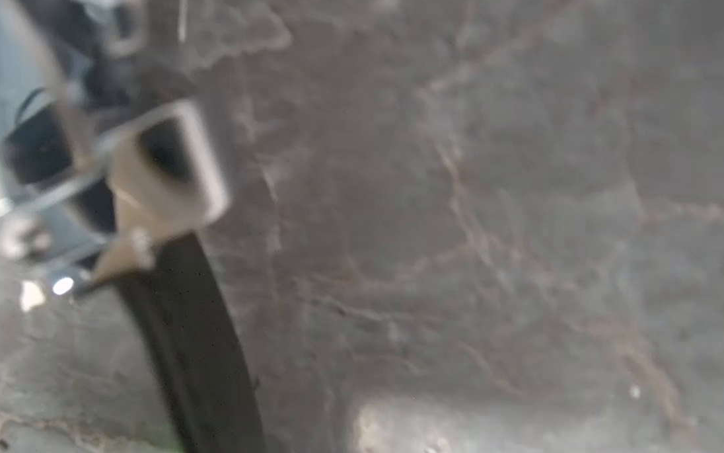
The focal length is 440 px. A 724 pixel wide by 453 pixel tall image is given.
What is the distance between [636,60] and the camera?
0.238ft

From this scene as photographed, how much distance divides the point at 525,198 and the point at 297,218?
3.5 centimetres

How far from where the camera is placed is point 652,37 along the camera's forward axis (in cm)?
7.2

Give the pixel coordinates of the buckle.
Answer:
(162,164)

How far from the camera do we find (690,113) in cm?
7.5

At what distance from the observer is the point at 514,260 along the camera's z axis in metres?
0.08

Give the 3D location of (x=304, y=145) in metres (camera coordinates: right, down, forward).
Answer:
(-0.009, -0.011, 0.070)

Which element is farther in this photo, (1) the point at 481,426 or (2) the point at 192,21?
(1) the point at 481,426

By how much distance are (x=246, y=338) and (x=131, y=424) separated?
0.03 metres

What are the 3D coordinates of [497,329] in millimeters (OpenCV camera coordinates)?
(22, 17, 81)

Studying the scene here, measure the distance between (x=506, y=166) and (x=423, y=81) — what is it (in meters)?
0.02

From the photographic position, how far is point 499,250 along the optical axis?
0.08 meters

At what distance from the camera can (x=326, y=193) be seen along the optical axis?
2.82 inches

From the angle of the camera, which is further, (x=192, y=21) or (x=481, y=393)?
(x=481, y=393)

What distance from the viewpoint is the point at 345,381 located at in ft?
0.26

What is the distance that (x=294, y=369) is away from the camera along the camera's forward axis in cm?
7.9
